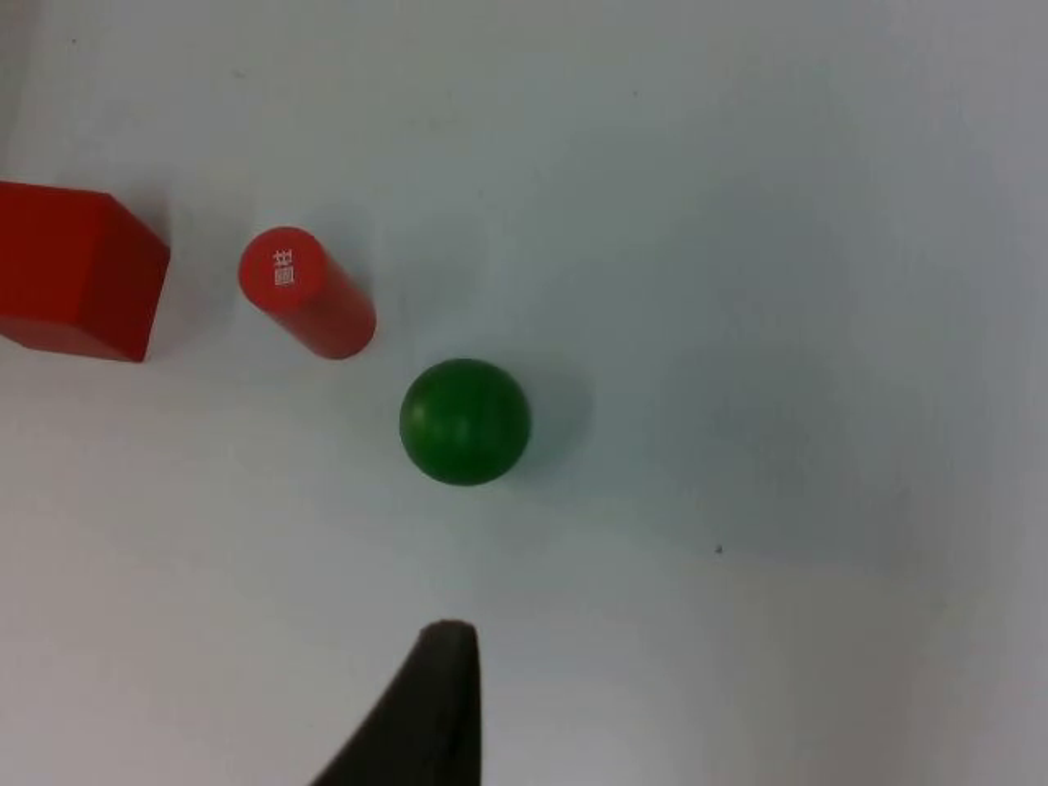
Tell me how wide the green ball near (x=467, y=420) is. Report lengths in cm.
To fit around the green ball near (x=467, y=420), the fingers should spread 4.4 cm.
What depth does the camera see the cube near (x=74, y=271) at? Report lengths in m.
The cube near (x=74, y=271) lies at roughly 0.337 m from the camera.
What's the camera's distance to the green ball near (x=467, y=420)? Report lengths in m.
Relative to the camera, the green ball near (x=467, y=420) sits at a depth of 0.321 m.
